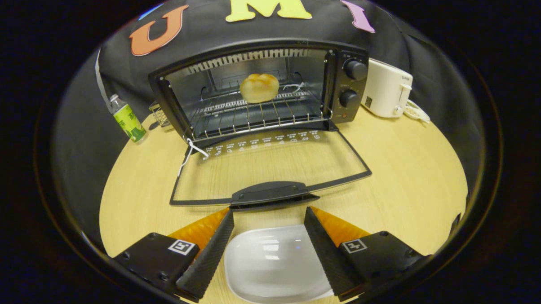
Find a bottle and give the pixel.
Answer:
(128, 121)

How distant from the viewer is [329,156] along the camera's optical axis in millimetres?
226

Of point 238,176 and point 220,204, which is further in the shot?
point 238,176

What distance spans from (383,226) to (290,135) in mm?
238

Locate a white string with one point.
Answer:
[192,148]

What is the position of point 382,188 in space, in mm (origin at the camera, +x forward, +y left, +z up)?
(171, -172, -62)

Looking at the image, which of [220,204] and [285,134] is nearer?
[220,204]

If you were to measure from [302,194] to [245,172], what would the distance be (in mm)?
106

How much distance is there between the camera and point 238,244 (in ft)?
0.440

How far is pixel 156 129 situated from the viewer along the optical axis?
0.362 meters

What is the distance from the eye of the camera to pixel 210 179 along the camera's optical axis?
0.210m

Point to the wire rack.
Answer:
(247, 114)

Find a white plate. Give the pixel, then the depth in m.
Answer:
(274, 264), 0.114 m

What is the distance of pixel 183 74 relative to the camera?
18.6cm

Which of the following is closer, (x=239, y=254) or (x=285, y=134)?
(x=239, y=254)

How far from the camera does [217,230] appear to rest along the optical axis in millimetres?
95

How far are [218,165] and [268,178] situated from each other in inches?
3.41

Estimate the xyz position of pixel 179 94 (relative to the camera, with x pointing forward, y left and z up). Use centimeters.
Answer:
(18.5, 14.4, 10.8)

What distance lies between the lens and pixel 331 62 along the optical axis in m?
0.161

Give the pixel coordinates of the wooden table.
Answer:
(405, 170)

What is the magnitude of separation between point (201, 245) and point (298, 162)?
18.4 centimetres

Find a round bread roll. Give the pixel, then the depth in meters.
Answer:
[259, 87], 0.215 meters

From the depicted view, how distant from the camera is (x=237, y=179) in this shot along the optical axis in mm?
207
